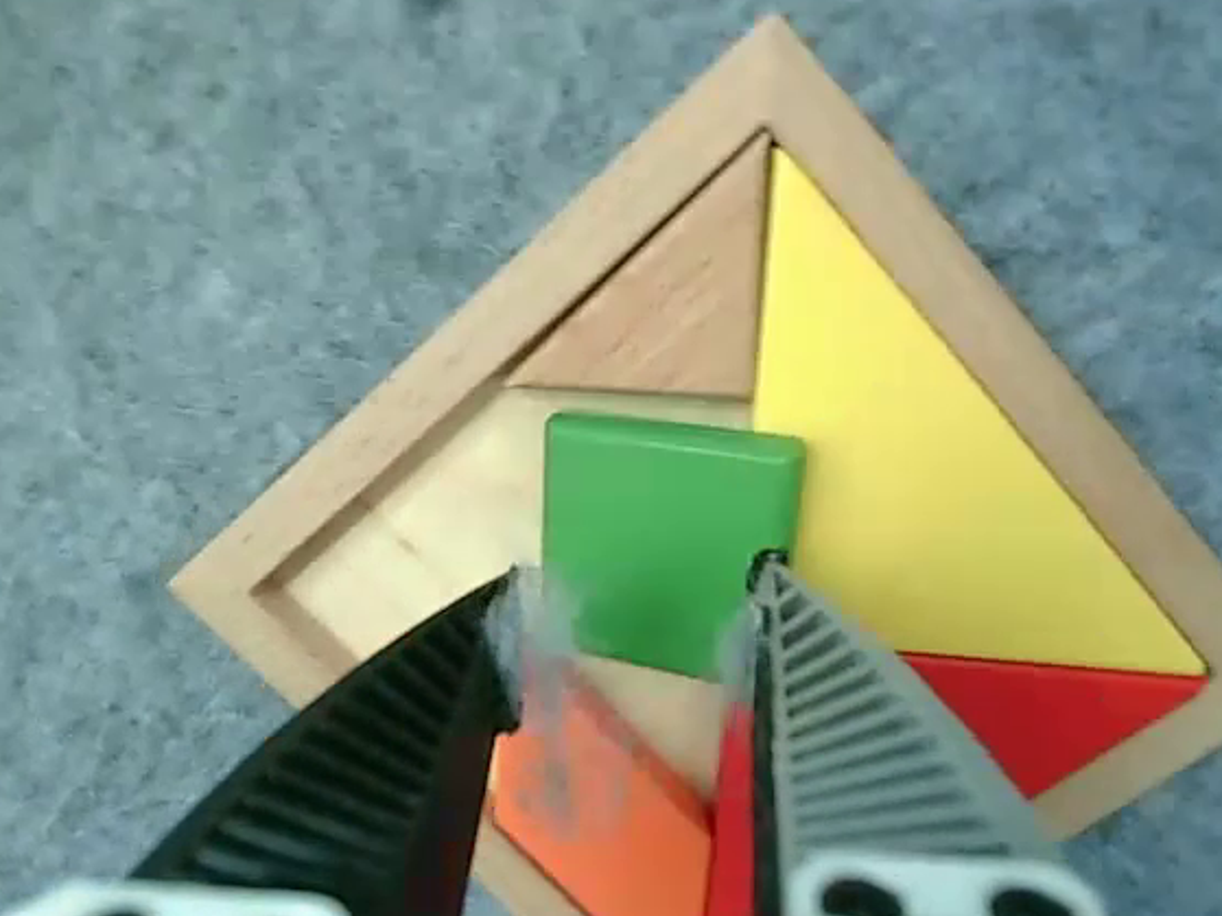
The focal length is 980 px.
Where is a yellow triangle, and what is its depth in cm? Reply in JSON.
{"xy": [932, 482], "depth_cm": 13.6}
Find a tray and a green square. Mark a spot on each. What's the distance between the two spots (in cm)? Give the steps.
Tray: at (429, 359), depth ≈ 13.8 cm
Green square: at (656, 534), depth ≈ 13.8 cm
Difference across the image ≈ 4.0 cm
Depth difference = 13.8 − 13.8 = 0.0 cm
Straight-line distance = √(difference across the image² + depth difference²) = √(4.0² + 0.0²) = 4.0 cm
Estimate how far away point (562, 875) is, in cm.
16.2
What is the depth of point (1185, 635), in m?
0.142
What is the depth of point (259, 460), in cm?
15.5
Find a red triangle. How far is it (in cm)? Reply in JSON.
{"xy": [1039, 720], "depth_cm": 14.6}
